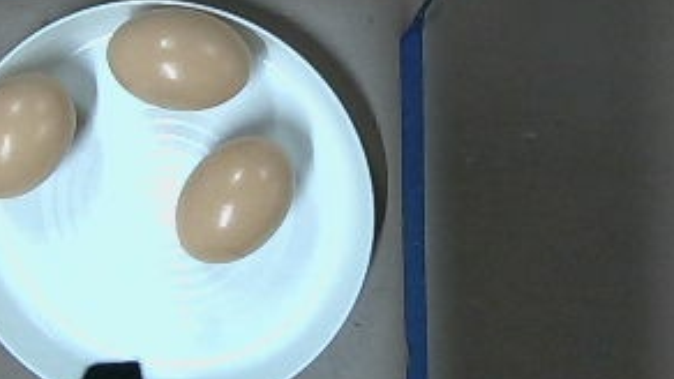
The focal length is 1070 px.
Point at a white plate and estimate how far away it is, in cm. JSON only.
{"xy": [75, 266], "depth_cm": 47.1}
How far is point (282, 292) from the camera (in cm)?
46.9
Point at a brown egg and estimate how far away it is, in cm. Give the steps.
Pixel: (234, 202)
Opposite edges: (187, 249), (283, 152)
Apparent size = √((283 − 187)² + (249 − 152)²) = 136 px
Real size ≈ 5.5 cm
Depth = focal length × real size ÷ apparent size = 1070 × 5.5 ÷ 136 = 43.3 cm
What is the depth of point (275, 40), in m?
0.436
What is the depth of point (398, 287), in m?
0.471
